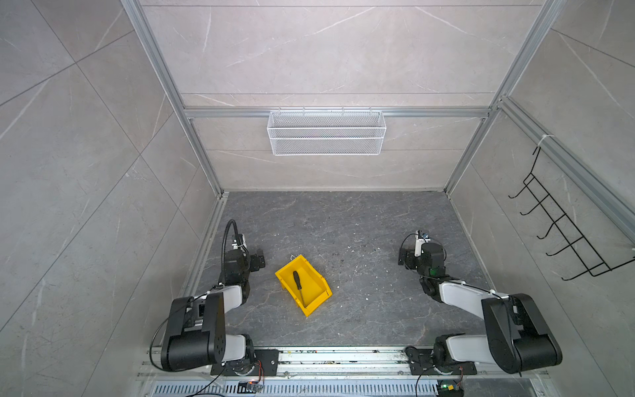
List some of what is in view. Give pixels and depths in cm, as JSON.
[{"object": "white wire mesh basket", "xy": [295, 135], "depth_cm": 90.4}]
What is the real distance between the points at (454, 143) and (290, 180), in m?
0.784
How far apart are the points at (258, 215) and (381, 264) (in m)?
0.599
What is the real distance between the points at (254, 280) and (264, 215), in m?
0.321
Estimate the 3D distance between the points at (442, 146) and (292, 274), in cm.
85.3
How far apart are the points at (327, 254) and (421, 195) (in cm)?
59.4
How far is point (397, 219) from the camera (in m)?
1.119
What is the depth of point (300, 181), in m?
1.239
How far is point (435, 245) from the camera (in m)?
0.744
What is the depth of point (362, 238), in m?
1.051
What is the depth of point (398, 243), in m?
1.038
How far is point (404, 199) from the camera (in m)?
1.203
